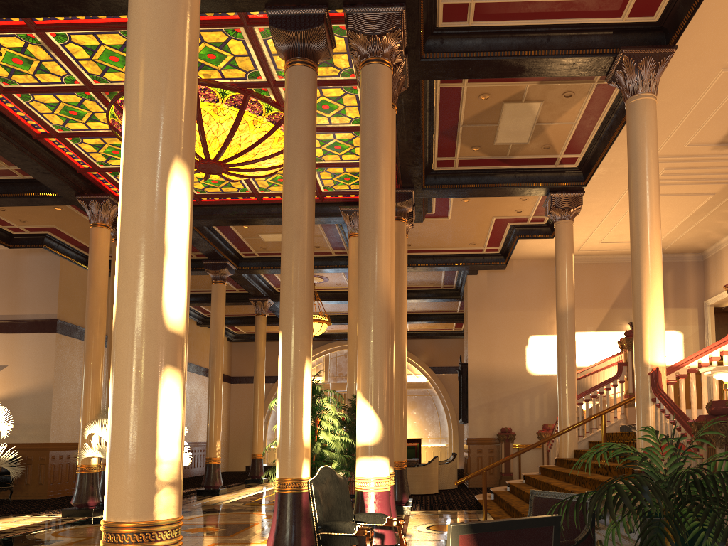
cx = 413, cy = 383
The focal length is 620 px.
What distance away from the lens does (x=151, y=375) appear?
9.60 feet

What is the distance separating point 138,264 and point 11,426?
14633 millimetres

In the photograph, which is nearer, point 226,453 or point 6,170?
point 6,170

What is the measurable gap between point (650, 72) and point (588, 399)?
5751 millimetres

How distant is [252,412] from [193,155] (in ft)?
85.6

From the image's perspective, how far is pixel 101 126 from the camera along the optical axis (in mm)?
9579

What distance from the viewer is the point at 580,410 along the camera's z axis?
11.5 meters

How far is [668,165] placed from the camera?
1147cm

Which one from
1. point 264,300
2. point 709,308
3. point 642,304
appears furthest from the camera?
point 264,300

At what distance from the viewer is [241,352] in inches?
1130

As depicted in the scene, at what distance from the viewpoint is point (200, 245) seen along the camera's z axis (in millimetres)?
14487

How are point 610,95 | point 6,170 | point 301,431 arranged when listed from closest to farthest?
1. point 301,431
2. point 610,95
3. point 6,170

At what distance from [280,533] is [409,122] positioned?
6.12 metres

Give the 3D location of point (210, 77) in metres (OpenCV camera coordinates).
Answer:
(-2.78, -4.11, 8.33)

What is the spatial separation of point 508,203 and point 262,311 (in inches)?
385

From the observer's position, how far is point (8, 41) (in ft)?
24.7

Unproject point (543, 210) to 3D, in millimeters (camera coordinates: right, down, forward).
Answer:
(2768, -3730, 13323)

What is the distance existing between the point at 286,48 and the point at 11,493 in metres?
12.2

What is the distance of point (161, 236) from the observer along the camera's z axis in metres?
3.00

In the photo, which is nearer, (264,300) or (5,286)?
(5,286)

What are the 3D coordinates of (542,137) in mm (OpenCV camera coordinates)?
(2063, -4022, 10123)

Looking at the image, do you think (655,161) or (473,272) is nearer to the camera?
(655,161)

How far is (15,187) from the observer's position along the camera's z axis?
1154 cm
